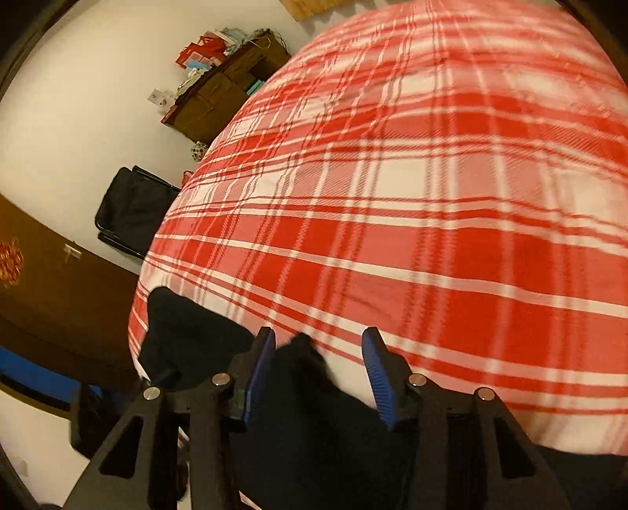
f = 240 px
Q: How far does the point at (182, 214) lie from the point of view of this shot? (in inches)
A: 14.7 in
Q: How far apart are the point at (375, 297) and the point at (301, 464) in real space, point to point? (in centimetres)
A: 12.0 cm
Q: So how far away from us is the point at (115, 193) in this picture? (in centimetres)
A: 124.2 cm
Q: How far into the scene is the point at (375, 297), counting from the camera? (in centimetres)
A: 14.7 cm
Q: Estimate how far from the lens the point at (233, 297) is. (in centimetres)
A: 22.1 cm
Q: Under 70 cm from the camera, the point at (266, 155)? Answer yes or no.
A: yes
